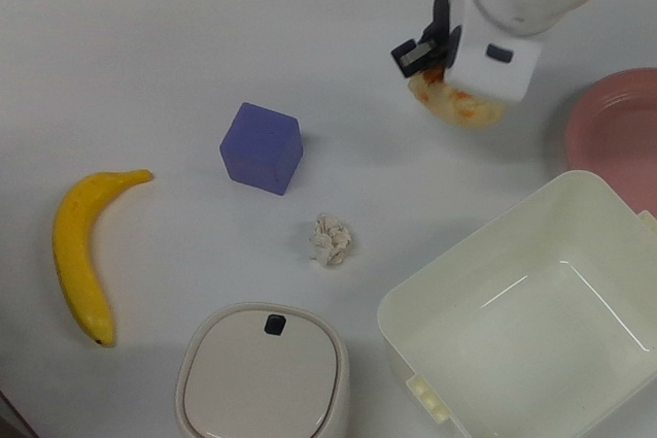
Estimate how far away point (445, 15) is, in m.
0.752
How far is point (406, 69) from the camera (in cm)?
80.7
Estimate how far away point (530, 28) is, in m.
0.687
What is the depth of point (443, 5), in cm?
75.1
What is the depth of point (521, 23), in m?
0.680
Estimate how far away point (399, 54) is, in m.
0.806
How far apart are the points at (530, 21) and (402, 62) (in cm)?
16.2
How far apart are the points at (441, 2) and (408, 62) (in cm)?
6.9
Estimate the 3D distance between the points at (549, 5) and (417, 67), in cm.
20.1
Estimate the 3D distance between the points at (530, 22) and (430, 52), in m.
0.139
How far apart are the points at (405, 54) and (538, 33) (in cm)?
14.4
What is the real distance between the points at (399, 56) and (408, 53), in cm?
0.9
